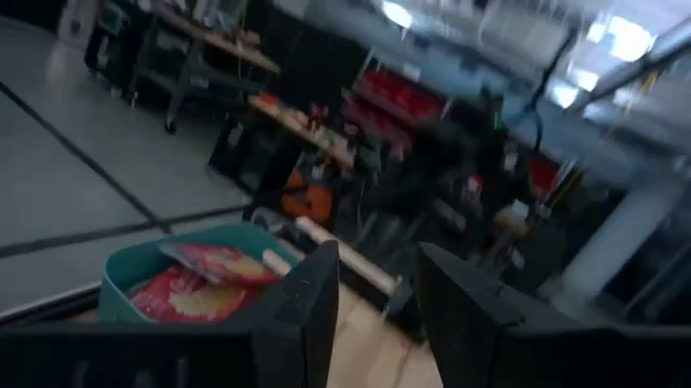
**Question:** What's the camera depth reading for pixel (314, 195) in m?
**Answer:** around 2.99 m

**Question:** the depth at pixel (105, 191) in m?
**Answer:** around 2.12 m

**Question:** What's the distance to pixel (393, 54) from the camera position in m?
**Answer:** around 4.38 m

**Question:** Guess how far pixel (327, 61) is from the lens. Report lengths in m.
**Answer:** around 4.40 m

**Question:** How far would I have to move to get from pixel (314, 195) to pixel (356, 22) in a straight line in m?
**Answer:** around 2.65 m

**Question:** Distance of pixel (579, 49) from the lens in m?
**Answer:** around 3.65 m

